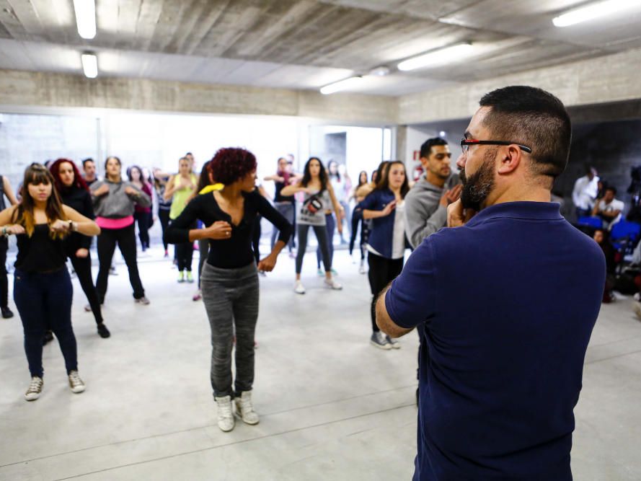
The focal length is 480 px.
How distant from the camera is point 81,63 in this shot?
274 inches

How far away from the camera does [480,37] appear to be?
213 inches

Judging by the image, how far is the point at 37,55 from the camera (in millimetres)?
6542

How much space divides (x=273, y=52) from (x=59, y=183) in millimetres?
3188

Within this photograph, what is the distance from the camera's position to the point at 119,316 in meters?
5.36

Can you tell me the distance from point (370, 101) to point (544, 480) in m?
9.77

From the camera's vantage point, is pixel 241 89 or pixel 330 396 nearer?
pixel 330 396

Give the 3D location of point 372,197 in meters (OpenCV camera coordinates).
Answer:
(0.49, -0.40, 4.44)

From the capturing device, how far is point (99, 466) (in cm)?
267

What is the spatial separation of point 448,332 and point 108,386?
3.37 meters

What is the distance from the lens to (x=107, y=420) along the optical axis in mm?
3171

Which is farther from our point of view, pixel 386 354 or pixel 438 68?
pixel 438 68

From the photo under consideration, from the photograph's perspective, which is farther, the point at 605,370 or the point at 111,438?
the point at 605,370

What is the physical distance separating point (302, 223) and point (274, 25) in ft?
8.17

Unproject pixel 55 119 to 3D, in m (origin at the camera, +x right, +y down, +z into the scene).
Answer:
(-6.09, -2.78, 11.09)

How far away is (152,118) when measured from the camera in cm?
1290

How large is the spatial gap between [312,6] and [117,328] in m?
3.73

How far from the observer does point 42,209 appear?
3502 millimetres

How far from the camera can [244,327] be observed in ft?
10.1

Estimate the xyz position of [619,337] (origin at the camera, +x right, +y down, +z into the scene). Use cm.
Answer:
(309, 100, 486)

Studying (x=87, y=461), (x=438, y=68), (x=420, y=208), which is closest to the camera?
(x=87, y=461)

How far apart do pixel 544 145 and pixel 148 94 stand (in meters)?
8.34

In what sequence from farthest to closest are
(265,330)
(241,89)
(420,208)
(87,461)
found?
(241,89), (265,330), (420,208), (87,461)
